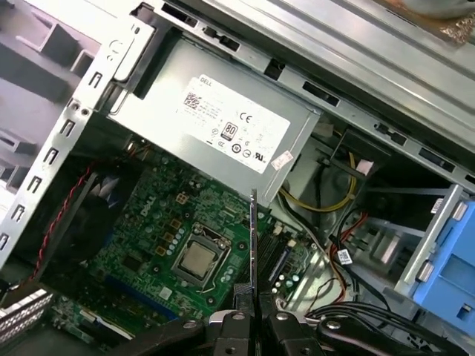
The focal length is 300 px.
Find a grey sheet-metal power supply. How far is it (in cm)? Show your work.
Position in the image: (216, 119)
Endpoints: (155, 79), (291, 158)
Apparent size = sqrt((291 - 155)^2 + (158 - 79)^2) = 157 px
Actual size ≈ 11.3 cm
Distance from the camera = focal length * actual size / apparent size = 300 * 11.3 / 157 = 21.6 cm
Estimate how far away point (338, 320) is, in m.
0.108
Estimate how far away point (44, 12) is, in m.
0.365
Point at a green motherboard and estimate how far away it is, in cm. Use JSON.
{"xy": [156, 237], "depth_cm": 35.1}
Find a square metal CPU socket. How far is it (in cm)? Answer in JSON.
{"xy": [198, 259], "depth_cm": 34.5}
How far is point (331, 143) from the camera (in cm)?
34.2
